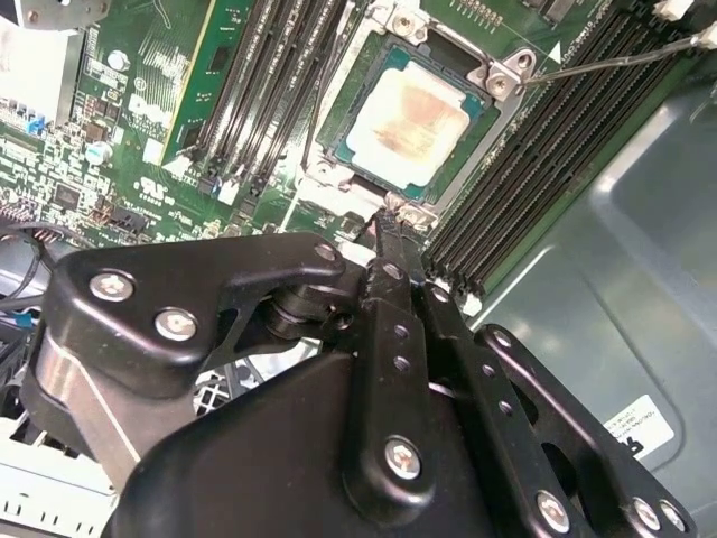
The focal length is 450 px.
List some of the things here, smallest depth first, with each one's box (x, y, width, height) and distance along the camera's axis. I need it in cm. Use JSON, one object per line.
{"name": "white barcode sticker", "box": [604, 395, 70, 65], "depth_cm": 14.1}
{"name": "green circuit motherboard", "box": [0, 0, 613, 245], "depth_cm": 17.4}

